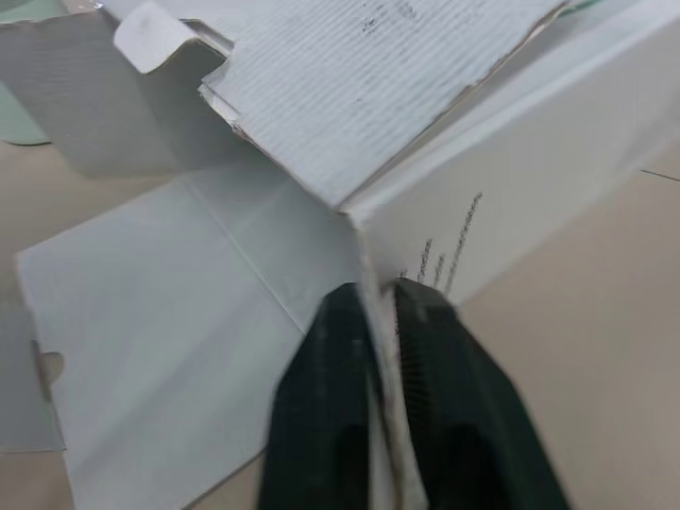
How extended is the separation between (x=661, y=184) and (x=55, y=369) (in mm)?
259

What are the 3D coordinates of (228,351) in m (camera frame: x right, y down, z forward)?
(-0.042, 0.035, 0.152)

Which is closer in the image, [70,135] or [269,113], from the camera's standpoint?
[269,113]

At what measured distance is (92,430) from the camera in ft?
0.454

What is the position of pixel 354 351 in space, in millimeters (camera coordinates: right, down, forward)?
(2, 15, 67)

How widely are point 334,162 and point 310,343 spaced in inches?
1.39

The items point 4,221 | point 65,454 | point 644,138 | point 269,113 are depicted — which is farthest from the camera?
point 4,221

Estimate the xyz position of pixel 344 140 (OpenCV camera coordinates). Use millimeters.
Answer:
(0, -23, 83)

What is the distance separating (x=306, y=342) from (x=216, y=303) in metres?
0.107

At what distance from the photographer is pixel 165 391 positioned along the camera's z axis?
0.474ft

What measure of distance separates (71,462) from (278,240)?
109 mm

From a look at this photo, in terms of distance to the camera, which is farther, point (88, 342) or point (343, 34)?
point (88, 342)

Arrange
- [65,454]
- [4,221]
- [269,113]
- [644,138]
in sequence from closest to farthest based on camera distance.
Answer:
[269,113] < [65,454] < [644,138] < [4,221]

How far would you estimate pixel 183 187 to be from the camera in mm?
218

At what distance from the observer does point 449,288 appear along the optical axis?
0.435 ft

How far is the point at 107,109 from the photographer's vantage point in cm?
18.6

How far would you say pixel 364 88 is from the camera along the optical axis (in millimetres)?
88

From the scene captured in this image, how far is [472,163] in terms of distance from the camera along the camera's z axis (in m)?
0.088

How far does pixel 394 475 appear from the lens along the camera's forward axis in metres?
0.064

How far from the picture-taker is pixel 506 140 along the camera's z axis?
0.300ft

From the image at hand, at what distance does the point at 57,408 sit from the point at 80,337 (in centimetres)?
2.9

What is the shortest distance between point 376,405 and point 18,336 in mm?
172

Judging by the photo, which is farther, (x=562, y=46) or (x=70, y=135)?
(x=70, y=135)
